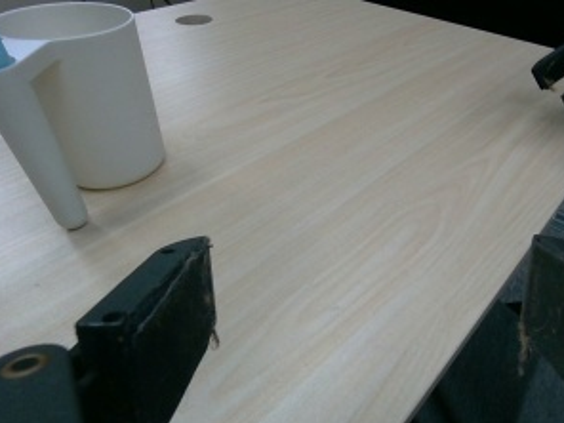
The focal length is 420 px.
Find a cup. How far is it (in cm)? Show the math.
Position in the image: (65, 100)
Endpoints: (5, 141), (142, 54)
Span in pixels = √((142 − 5)² + (141 − 54)²) = 162 px
Real span ≈ 9.1 cm
Distance from the camera = focal length × real span ÷ span in pixels = 420 × 9.1 ÷ 162 = 23.6 cm
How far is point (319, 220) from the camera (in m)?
0.261
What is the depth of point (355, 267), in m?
0.232
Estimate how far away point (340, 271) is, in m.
0.229
